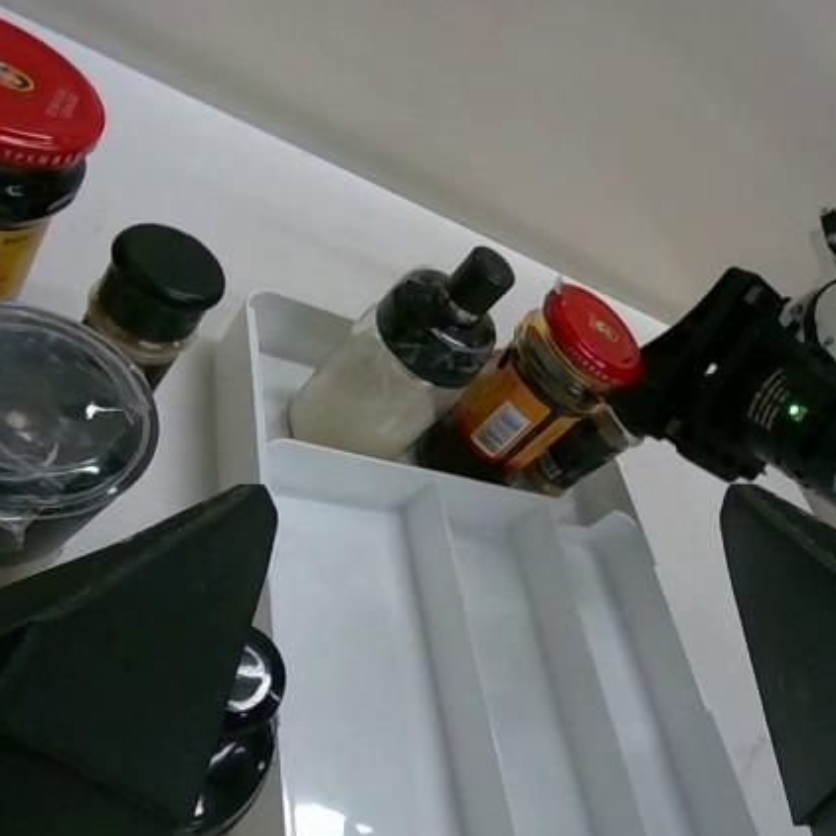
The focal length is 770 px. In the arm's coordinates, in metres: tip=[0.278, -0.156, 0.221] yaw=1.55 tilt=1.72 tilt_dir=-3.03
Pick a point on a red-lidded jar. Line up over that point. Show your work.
Red-lidded jar: at (0, 117)
Where the gripper would land: (301, 672)
Gap right in the image ≈ -0.138 m
Gap up in the image ≈ 0.126 m
Image right, in the arm's axes = (cos(yaw), sin(yaw)) = (cos(1.55), sin(1.55)) = (0.021, 1.000)
Image up, in the arm's axes = (-sin(yaw), cos(yaw)) = (-1.000, 0.021)
Move = gap right × image right + gap up × image up = -0.138 × (0.021, 1.000) + 0.126 × (-1.000, 0.021) = (-0.129, -0.135) m
Goal = tip + move = (0.278, -0.156) + (-0.129, -0.135) = (0.149, -0.291) m
Length of the move = √((-0.129)² + (-0.135)²) = 0.187 m
Lined up to begin with (within 0.02 m)? 0.187 ≥ 0.02, so no
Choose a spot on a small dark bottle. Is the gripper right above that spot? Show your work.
Small dark bottle: at (163, 281)
Where the gripper would land: (301, 672)
Gap right in the image ≈ -0.078 m
Gap up in the image ≈ 0.135 m
Image right, in the arm's axes = (cos(yaw), sin(yaw)) = (cos(1.55), sin(1.55)) = (0.021, 1.000)
Image up, in the arm's axes = (-sin(yaw), cos(yaw)) = (-1.000, 0.021)
Move = gap right × image right + gap up × image up = -0.078 × (0.021, 1.000) + 0.135 × (-1.000, 0.021) = (-0.137, -0.075) m
Goal = tip + move = (0.278, -0.156) + (-0.137, -0.075) = (0.141, -0.231) m
Length of the move = √((-0.137)² + (-0.075)²) = 0.156 m
Lined up (within 0.02 m)? 0.156 ≥ 0.02, so no
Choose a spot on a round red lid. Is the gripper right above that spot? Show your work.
Round red lid: at (587, 327)
Where the gripper would land: (301, 672)
Gap right in the image ≈ 0.098 m
Gap up in the image ≈ 0.233 m
Image right, in the arm's axes = (cos(yaw), sin(yaw)) = (cos(1.55), sin(1.55)) = (0.021, 1.000)
Image up, in the arm's axes = (-sin(yaw), cos(yaw)) = (-1.000, 0.021)
Move = gap right × image right + gap up × image up = 0.098 × (0.021, 1.000) + 0.233 × (-1.000, 0.021) = (-0.231, 0.103) m
Goal = tip + move = (0.278, -0.156) + (-0.231, 0.103) = (0.047, -0.053) m
Length of the move = √((-0.231)² + 0.103²) = 0.253 m
Lined up (within 0.02 m)? 0.253 ≥ 0.02, so no
